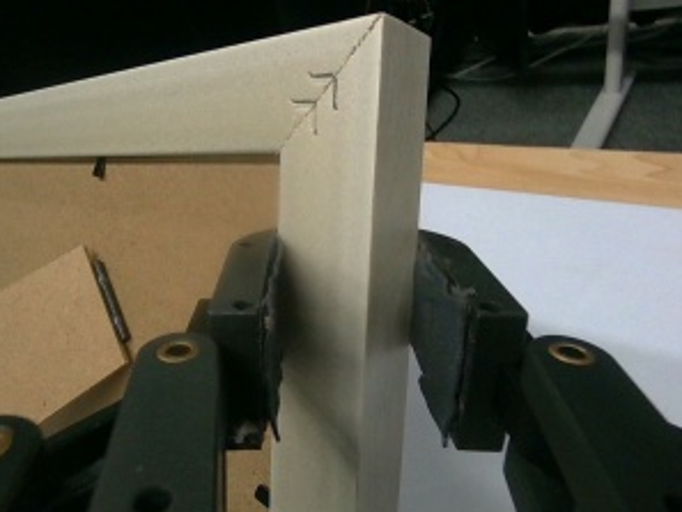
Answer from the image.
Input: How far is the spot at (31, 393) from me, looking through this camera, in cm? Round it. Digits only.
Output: 15
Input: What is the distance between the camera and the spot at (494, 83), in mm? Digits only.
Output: 1752
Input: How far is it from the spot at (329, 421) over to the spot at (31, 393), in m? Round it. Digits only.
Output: 0.12
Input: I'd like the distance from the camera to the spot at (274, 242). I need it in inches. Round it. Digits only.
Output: 4
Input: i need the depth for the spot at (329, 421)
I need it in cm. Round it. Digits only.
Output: 9
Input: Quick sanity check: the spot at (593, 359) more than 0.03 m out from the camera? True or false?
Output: true
